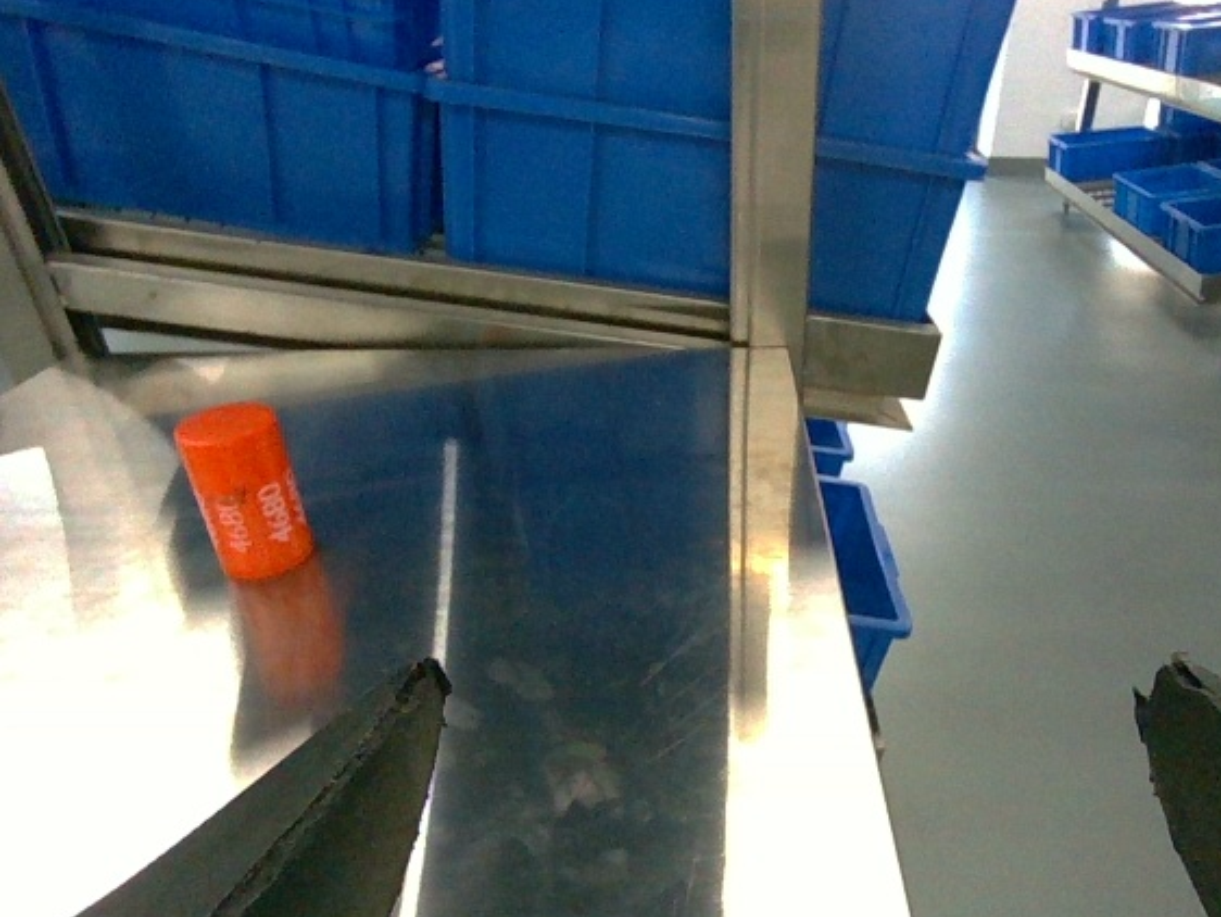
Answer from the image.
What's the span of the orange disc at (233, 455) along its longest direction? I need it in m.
0.091 m
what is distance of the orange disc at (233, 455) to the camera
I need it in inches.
16.9 in
